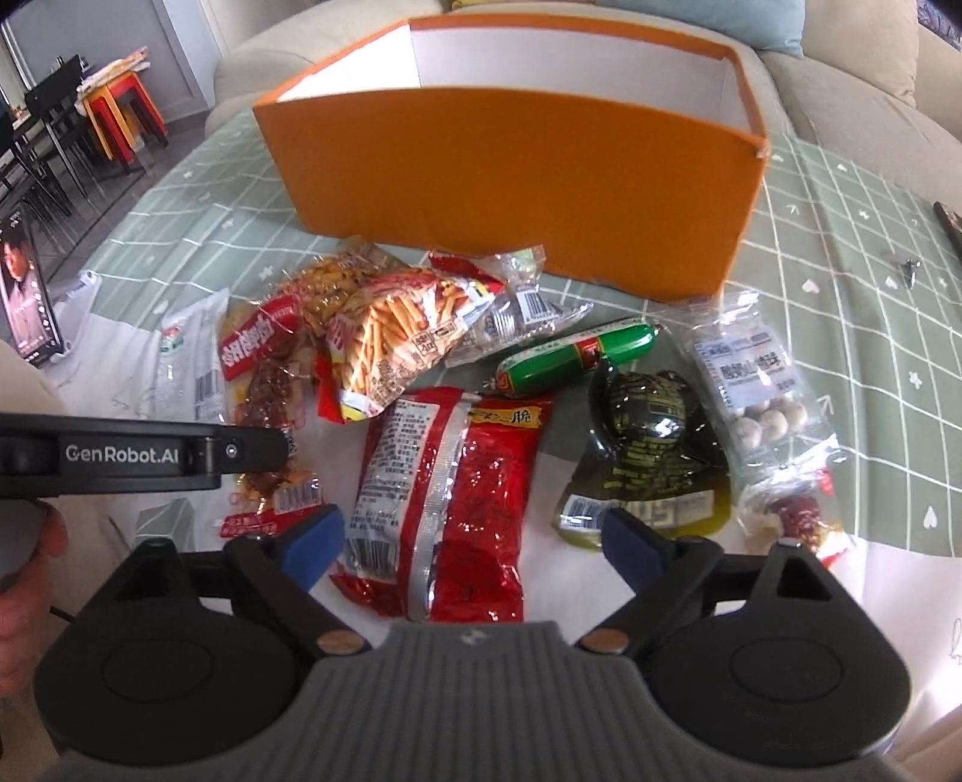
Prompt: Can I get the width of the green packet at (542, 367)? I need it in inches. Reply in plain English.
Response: The physical width of the green packet at (542, 367) comes out to 0.7 in.

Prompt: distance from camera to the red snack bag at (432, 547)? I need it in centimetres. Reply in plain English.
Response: Measured from the camera, the red snack bag at (432, 547) is 16.0 cm away.

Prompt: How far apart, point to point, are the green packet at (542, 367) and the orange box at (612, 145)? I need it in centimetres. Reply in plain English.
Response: The distance separating the green packet at (542, 367) and the orange box at (612, 145) is roughly 10.6 cm.

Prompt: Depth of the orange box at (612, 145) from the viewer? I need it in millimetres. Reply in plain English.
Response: The camera is separated from the orange box at (612, 145) by 166 mm.

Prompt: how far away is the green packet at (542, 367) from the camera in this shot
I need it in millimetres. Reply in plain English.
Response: In camera coordinates, the green packet at (542, 367) has a depth of 201 mm.

